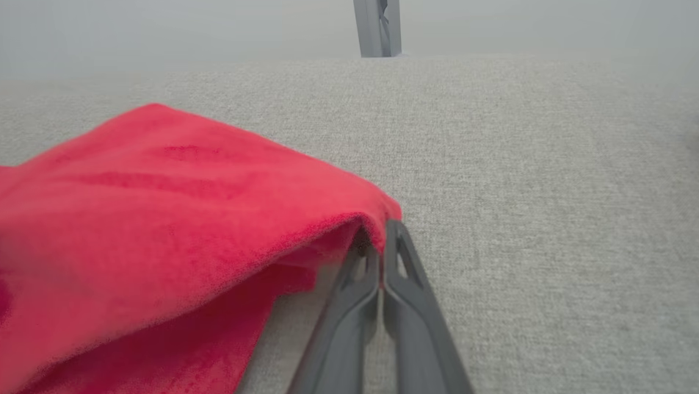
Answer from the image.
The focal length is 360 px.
the spot at pixel (x=89, y=69) distance from lens = 28.0 inches
distant one of the spot at pixel (x=201, y=345), the spot at pixel (x=476, y=168) = the spot at pixel (x=476, y=168)
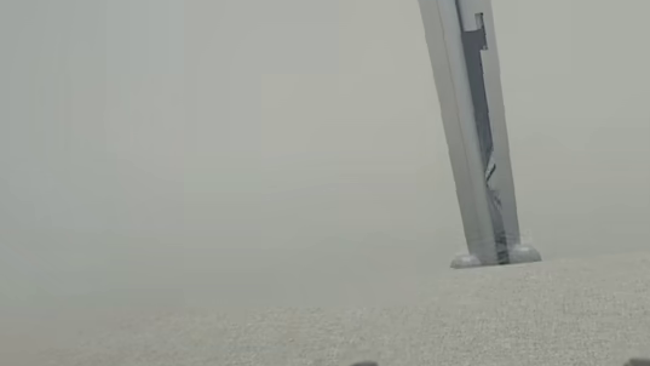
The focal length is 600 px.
the pale grey metal post seen at (x=459, y=59) distance from lens = 26.5 inches
distant one of the spot at pixel (x=11, y=360), the spot at pixel (x=233, y=249) = the spot at pixel (x=233, y=249)
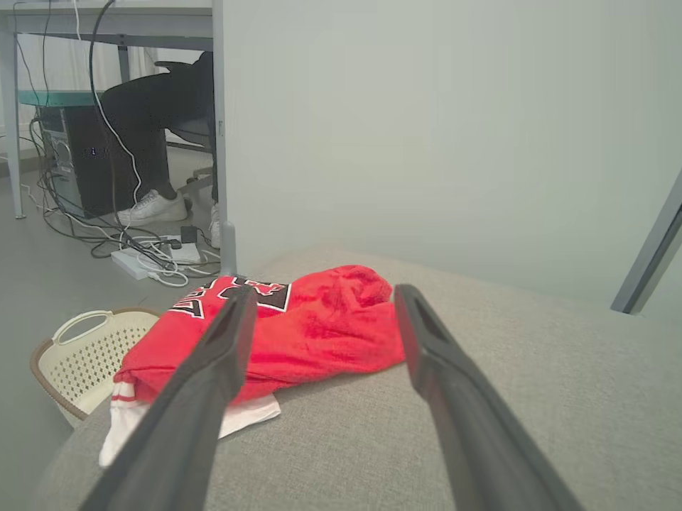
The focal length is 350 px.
the spot at pixel (x=174, y=430) distance from lens = 2.3 inches
distant one of the spot at pixel (x=128, y=118), the garment seen at (x=317, y=326) = the spot at pixel (x=128, y=118)
